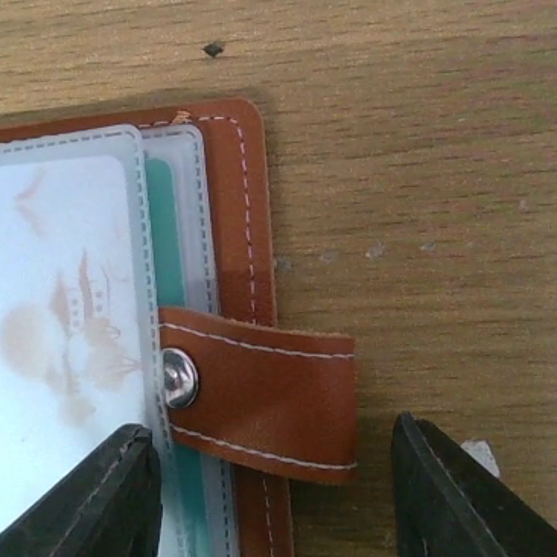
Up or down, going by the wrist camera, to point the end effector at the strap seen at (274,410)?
Up.
